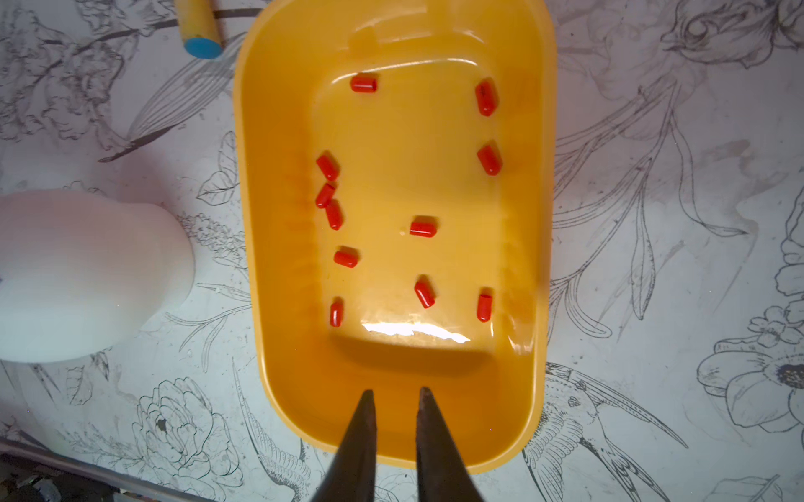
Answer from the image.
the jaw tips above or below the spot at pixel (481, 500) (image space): above
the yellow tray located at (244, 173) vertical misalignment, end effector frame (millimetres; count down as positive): -49
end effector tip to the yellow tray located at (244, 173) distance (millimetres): 142
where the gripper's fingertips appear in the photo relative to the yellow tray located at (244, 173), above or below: below
